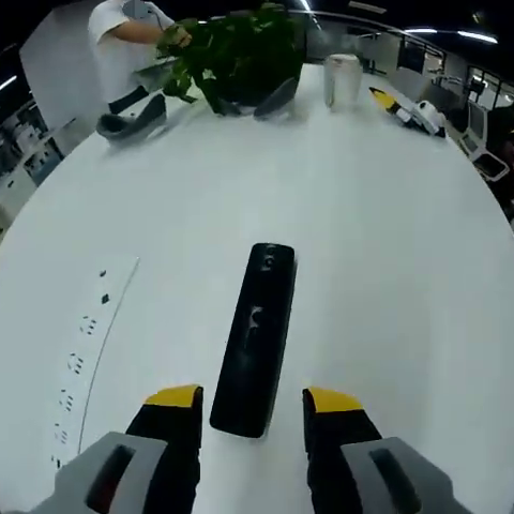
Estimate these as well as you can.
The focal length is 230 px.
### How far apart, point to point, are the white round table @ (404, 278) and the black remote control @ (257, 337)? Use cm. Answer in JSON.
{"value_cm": 14.4}

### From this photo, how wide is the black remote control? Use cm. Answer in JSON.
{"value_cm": 4.0}

